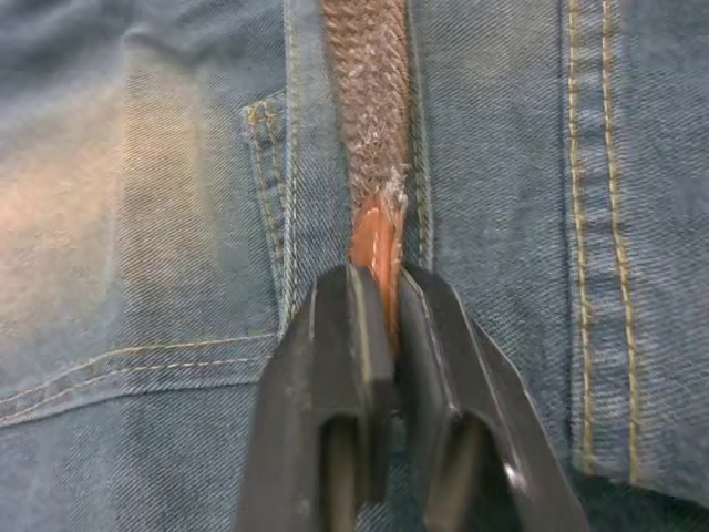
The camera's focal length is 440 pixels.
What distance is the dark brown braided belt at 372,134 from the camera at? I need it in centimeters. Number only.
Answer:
10.0
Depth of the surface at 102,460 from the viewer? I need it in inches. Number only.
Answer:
4.7
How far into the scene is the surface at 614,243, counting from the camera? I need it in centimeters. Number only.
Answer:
8.8
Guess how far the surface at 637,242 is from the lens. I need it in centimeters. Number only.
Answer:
8.7
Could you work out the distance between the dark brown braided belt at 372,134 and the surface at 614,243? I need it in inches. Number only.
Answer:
2.2
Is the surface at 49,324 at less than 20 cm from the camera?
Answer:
Yes.
